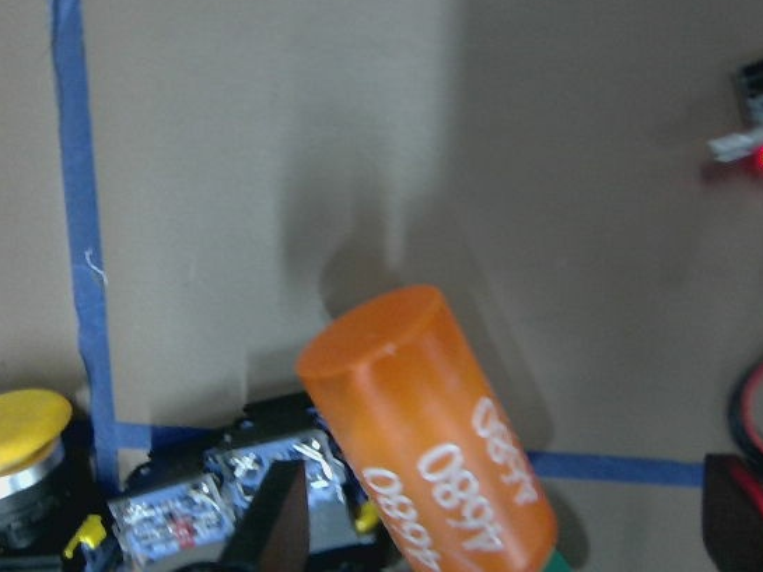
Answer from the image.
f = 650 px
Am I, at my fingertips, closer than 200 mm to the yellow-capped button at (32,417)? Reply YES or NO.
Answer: YES
